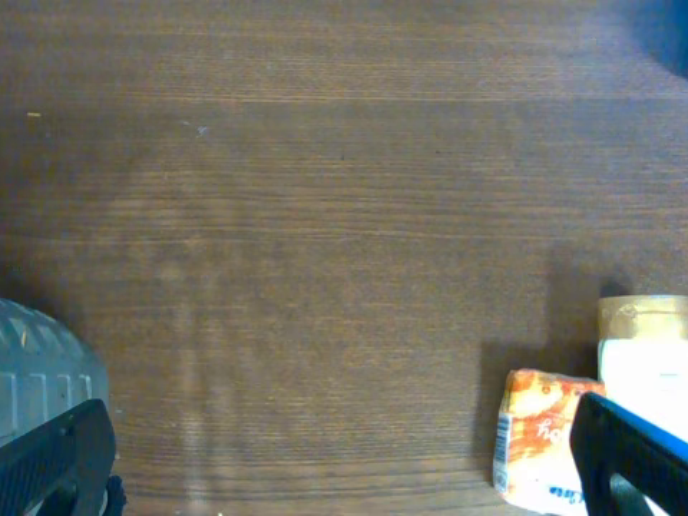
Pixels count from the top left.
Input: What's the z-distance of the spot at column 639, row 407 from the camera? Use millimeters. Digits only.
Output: 256
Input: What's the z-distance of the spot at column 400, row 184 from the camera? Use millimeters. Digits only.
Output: 328
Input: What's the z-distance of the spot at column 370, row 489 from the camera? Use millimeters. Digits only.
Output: 283
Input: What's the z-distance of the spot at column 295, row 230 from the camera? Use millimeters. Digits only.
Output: 321
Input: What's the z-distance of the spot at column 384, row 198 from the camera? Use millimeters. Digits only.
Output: 325
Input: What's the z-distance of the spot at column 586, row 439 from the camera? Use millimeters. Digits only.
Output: 87
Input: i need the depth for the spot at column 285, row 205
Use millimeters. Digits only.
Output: 326
